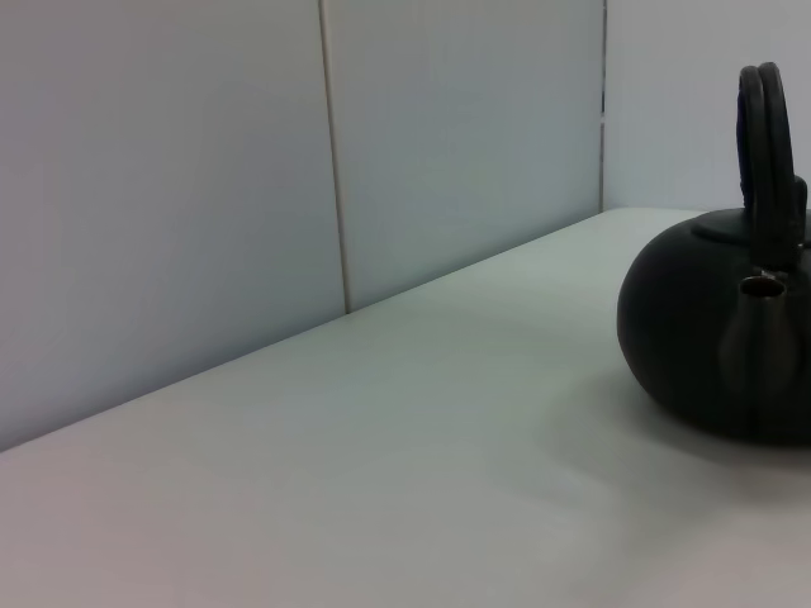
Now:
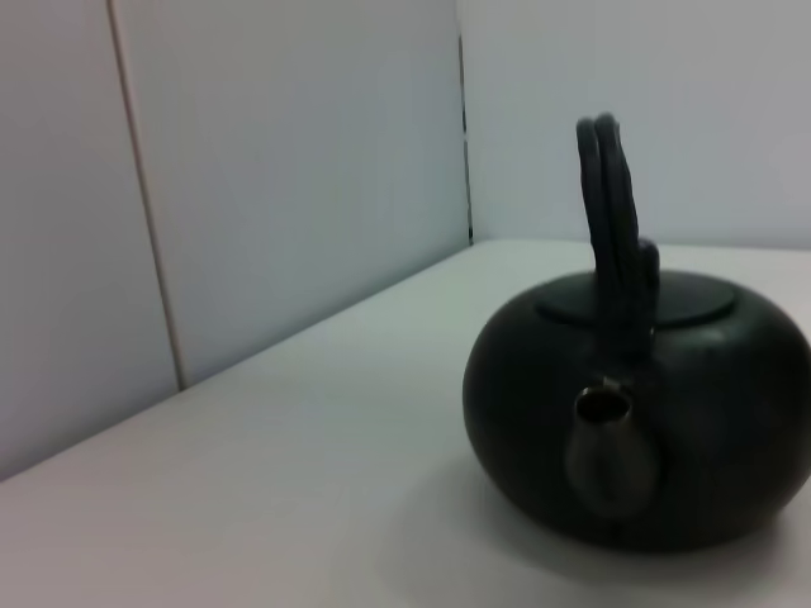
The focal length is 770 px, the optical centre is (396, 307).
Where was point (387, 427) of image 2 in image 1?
[535, 349]
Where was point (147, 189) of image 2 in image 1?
[335, 136]
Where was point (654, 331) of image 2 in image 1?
[802, 246]
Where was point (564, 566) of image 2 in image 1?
[704, 451]
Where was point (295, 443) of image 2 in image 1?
[455, 356]
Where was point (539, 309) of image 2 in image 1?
[695, 232]
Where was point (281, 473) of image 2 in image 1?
[447, 375]
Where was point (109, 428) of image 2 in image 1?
[293, 338]
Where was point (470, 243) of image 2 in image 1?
[600, 211]
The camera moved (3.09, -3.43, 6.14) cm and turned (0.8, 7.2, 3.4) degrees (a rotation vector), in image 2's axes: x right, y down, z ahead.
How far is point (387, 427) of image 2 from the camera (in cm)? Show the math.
In image 1: (535, 349)
Lens distortion: small
With the camera's turn undone = (535, 349) rotated by (-0.8, -7.2, -3.4) degrees = (439, 354)
Parallax in y = 354 − 427 = -73 px
Pixels from centre = 354 − 307 = 47 px
Depth = (focal length × move down − pixels from centre × move ahead) ÷ parallax = (770 × (-3.43) − 47 × 6.14) ÷ (-73) = (-2641.1 − 288.58) ÷ (-73) = -2929.68 ÷ (-73) = 40.1 cm
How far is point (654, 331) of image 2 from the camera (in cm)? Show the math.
In image 1: (802, 246)
Lens distortion: small
With the camera's turn undone = (802, 246) rotated by (-0.8, -7.2, -3.4) degrees = (681, 240)
Parallax in y = 240 − 331 = -91 px
Pixels from centre = 240 − 307 = -67 px
Depth = (focal length × move down − pixels from centre × move ahead) ÷ parallax = (770 × (-3.43) − (-67) × 6.14) ÷ (-91) = (-2641.1 − (-411.38)) ÷ (-91) = -2229.72 ÷ (-91) = 24.5 cm
